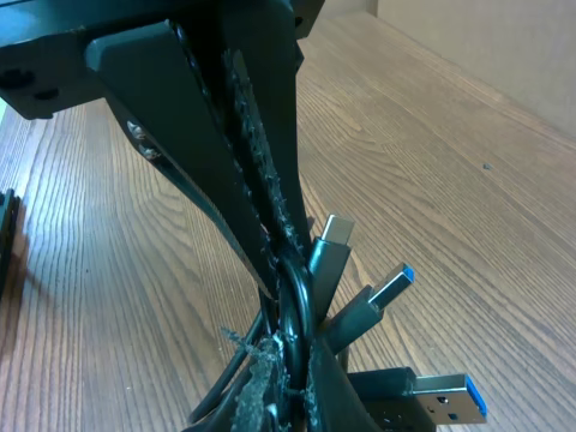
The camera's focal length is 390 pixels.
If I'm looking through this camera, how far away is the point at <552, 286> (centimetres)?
about 37.2 centimetres
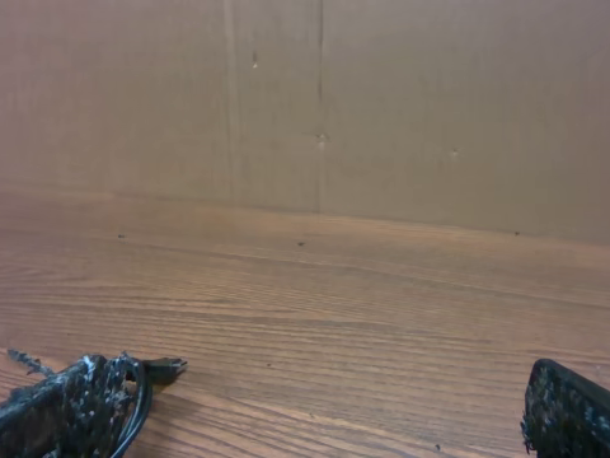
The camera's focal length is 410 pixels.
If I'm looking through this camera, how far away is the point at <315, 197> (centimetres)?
about 65.6 centimetres
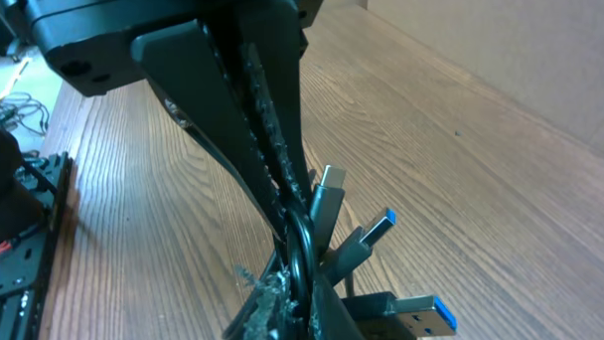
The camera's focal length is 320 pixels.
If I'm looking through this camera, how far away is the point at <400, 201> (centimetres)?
about 42.4 centimetres
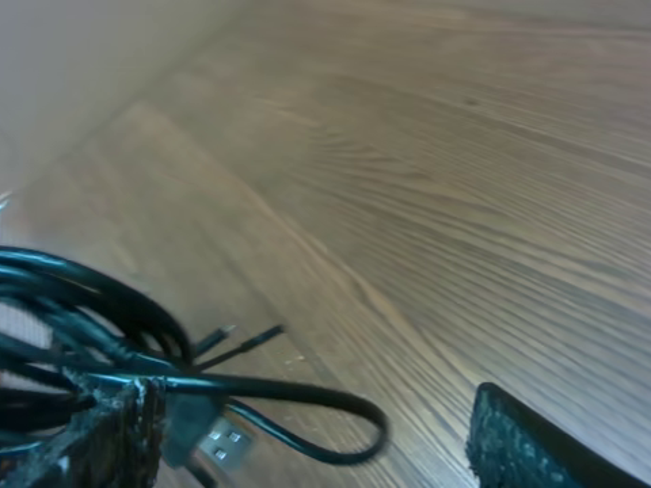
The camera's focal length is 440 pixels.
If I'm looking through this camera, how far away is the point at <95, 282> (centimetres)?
about 13.2 centimetres
